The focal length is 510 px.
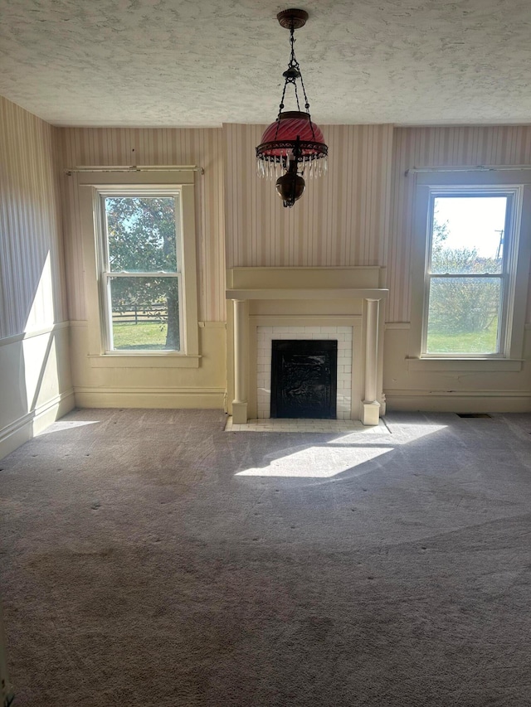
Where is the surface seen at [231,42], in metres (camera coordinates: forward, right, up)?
(2.94, -0.19, 1.78)

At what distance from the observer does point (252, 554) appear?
261cm

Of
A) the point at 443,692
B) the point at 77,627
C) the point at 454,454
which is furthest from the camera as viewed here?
the point at 454,454

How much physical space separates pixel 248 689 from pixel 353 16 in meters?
3.06

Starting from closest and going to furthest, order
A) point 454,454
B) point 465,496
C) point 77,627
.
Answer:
point 77,627 < point 465,496 < point 454,454

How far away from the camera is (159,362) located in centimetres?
524

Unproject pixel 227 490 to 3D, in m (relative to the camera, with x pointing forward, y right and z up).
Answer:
(3.36, -0.25, -0.90)

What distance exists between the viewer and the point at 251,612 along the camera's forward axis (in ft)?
7.14

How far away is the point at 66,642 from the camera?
2016mm

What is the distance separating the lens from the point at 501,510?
3.09 metres

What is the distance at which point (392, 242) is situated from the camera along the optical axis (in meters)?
4.94

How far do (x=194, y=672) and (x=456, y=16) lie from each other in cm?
324

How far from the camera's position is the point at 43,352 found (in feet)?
15.2

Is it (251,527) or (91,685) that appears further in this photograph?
(251,527)

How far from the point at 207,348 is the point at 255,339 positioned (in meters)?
0.61

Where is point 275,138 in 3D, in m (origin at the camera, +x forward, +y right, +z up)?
(2.52, 0.05, 1.06)

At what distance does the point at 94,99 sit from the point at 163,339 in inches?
88.2

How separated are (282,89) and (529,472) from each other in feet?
10.7

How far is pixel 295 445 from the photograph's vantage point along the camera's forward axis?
166 inches

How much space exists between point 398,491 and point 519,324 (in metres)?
2.61

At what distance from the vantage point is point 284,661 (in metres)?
1.91

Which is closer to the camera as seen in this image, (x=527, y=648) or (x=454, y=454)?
(x=527, y=648)

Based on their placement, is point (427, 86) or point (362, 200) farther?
point (362, 200)
